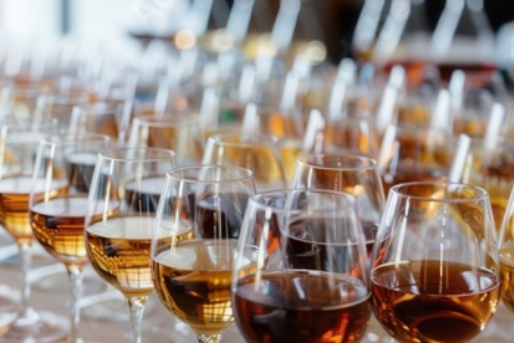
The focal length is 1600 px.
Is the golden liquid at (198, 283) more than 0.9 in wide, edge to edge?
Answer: Yes
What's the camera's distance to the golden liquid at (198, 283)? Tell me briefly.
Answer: The camera is 33.0 in from the golden liquid at (198, 283).
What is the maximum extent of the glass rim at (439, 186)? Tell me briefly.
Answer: I'd put the glass rim at (439, 186) at 2.0 in.
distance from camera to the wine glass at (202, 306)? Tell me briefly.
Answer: 33.1 in, roughly.
